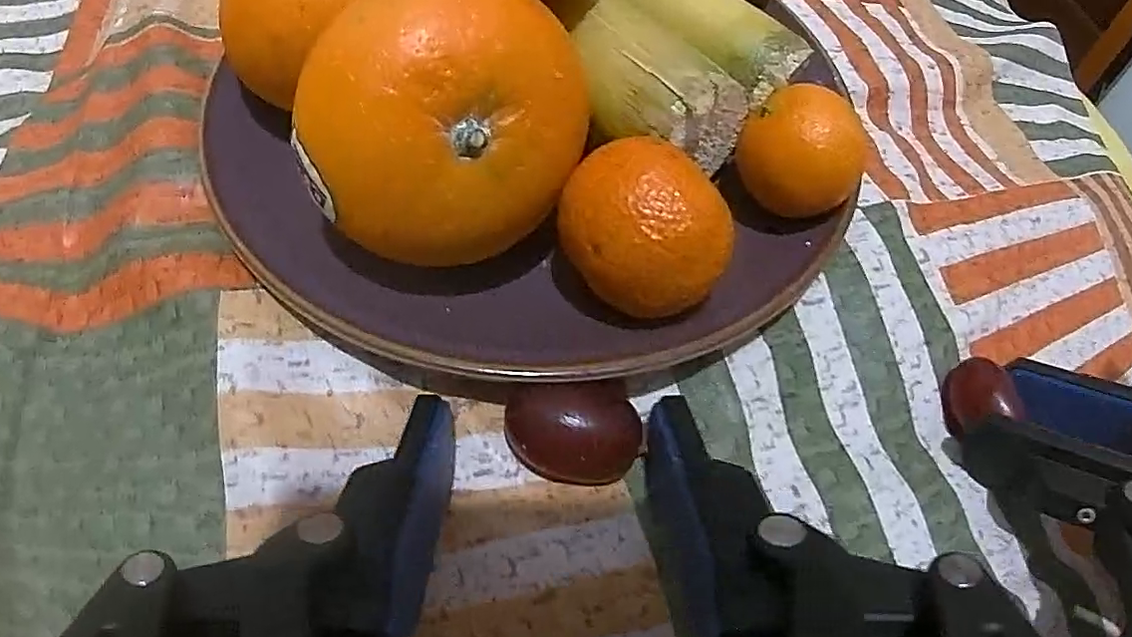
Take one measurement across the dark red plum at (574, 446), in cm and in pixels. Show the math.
Physical span ≈ 2.0 cm
Edges: (571, 383), (576, 484)
Span in the image = √((576 - 571)² + (484 - 383)²) = 101 px
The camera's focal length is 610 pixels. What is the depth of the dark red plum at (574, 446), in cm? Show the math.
Distance from the camera = focal length × physical span / span in the image = 610 × 2.0 / 101 = 12.1 cm
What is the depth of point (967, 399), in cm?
12.5
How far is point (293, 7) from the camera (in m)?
0.125
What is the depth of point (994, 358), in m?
0.143
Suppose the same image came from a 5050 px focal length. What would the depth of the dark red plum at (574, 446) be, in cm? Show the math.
Distance from the camera = focal length × physical span / span in the image = 5050 × 2.0 / 101 = 100.0 cm
